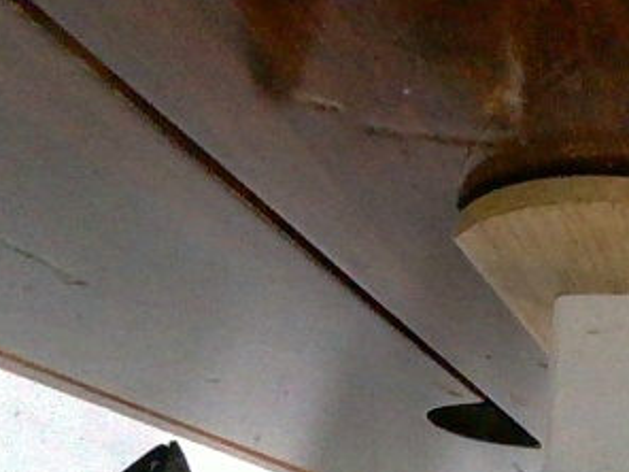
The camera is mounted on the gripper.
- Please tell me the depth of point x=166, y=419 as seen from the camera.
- approximately 0.224 meters
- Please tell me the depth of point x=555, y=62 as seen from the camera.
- approximately 0.060 meters
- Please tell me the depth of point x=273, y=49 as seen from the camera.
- approximately 0.066 meters
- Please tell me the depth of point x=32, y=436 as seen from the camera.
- approximately 0.207 meters
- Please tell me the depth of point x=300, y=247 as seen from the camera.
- approximately 0.097 meters
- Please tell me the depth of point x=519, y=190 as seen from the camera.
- approximately 0.073 meters
